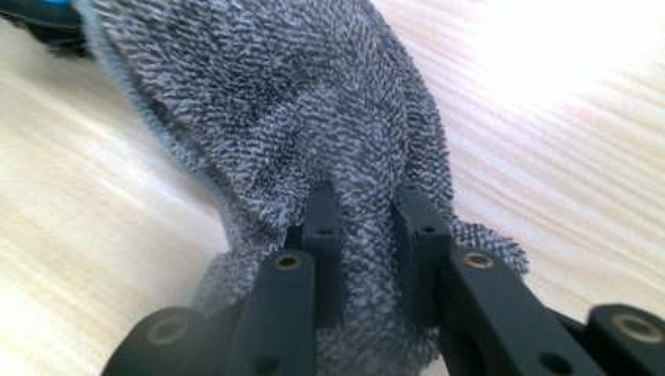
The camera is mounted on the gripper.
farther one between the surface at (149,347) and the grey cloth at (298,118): the grey cloth at (298,118)
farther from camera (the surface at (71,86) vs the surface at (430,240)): the surface at (71,86)
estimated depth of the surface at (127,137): 13.4 cm
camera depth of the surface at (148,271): 11.9 cm
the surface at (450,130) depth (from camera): 15.0 cm
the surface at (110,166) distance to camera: 12.9 cm
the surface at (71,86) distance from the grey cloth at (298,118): 10.3 cm
